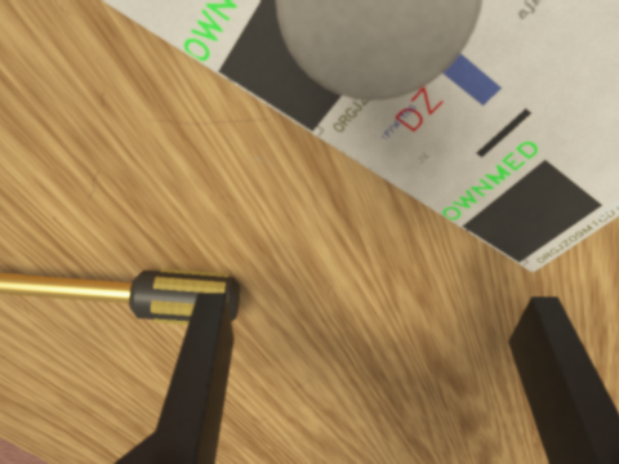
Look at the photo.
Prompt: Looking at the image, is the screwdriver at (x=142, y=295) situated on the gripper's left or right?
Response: left

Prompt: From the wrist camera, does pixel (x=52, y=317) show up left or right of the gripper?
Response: left

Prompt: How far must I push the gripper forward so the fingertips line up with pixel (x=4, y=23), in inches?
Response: 2.5

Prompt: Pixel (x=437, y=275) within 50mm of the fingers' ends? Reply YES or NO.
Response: NO

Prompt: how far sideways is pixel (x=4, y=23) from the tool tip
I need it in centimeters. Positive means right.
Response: -10.6

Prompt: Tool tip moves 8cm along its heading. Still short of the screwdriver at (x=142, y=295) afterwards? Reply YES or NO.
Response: NO

